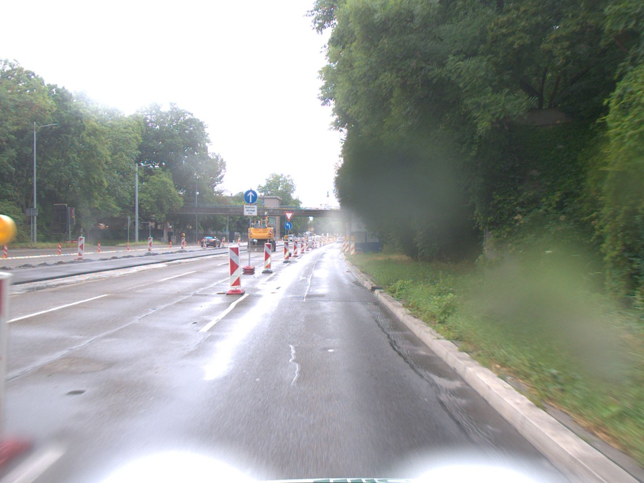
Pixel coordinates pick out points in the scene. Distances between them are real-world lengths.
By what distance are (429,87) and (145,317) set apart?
33.9 ft

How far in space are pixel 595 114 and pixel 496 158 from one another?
239 centimetres

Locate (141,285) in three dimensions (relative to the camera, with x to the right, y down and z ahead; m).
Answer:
(-5.40, 1.25, 19.57)

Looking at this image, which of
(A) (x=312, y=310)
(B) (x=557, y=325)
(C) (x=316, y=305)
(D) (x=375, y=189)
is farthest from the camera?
(D) (x=375, y=189)

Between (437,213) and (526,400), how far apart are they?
54.6 feet

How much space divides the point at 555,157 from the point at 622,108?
4.80 meters

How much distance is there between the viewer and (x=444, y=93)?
1672 cm

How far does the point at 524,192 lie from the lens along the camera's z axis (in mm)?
15567

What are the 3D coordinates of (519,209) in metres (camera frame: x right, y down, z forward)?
(4.83, -0.74, 15.88)

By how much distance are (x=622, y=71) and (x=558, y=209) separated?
13.8 ft

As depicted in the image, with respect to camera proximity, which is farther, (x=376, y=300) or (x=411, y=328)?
(x=376, y=300)

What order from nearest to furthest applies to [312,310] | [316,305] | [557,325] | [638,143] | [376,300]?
[557,325] < [638,143] < [312,310] < [316,305] < [376,300]

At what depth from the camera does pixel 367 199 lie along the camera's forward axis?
2961 centimetres

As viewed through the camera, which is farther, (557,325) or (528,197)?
(528,197)

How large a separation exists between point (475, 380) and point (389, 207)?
21.2 meters

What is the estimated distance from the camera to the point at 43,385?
4.41 metres

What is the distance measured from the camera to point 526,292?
12.1 meters

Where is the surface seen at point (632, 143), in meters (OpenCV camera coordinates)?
(5.06, -1.52, 10.50)

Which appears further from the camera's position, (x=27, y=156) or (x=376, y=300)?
(x=27, y=156)

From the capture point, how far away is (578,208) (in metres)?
14.7

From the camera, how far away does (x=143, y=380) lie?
6935mm

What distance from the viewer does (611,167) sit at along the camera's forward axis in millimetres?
10602

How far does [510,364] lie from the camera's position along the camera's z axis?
23.1 ft
